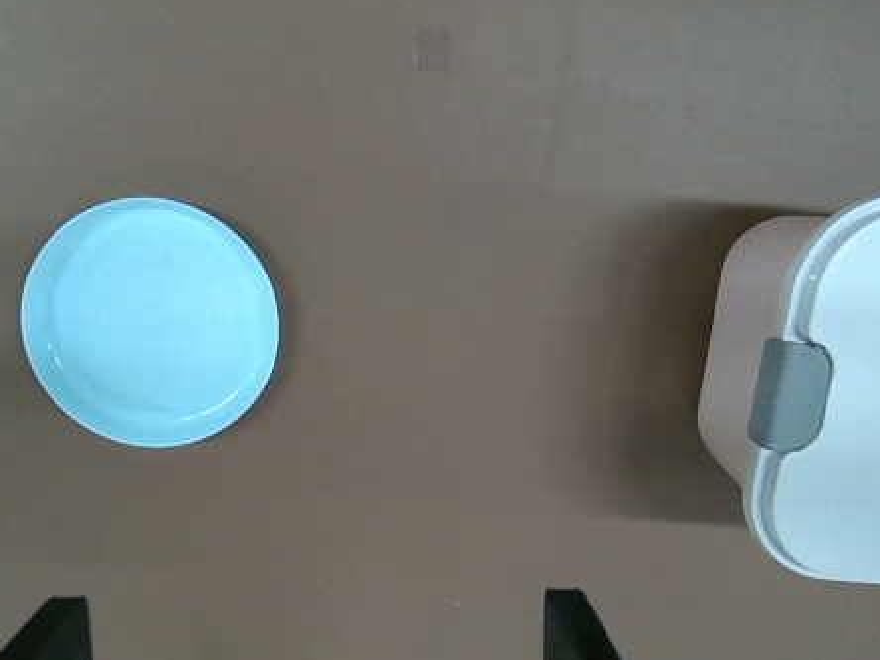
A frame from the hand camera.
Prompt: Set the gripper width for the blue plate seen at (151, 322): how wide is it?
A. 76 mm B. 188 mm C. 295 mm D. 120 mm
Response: B

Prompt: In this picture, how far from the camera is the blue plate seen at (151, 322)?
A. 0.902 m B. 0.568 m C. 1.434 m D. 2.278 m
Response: B

